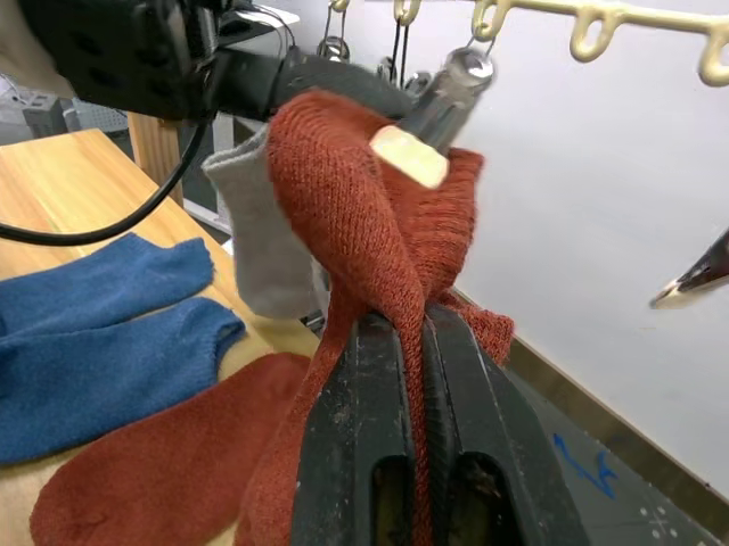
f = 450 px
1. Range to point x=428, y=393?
7.3 centimeters.
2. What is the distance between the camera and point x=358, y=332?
8.1 centimeters.
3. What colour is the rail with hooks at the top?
Cream or pale yellow
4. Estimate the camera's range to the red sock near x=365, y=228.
9.0 centimeters.
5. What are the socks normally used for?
They are worn on the feet to keep them warm and comfortable.
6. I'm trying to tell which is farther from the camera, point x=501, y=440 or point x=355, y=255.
Point x=355, y=255.
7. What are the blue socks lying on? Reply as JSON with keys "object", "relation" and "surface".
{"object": "blue socks", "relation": "on", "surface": "wooden table"}
